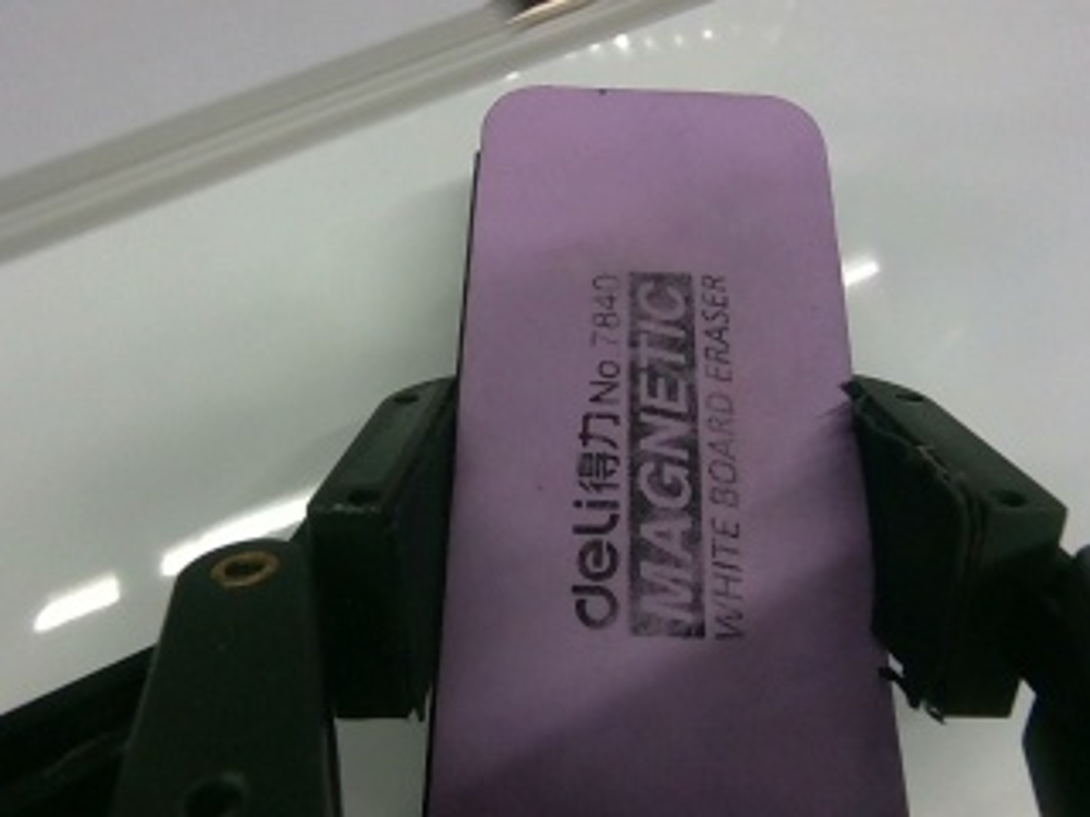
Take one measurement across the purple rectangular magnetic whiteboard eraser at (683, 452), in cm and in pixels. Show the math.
Real size ≈ 4.5 cm
Edge pixels: (458, 452), (853, 452)
Size in pixels = 853 - 458 = 395 px
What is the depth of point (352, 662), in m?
0.070
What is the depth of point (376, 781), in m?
0.098
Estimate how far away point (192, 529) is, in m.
0.117
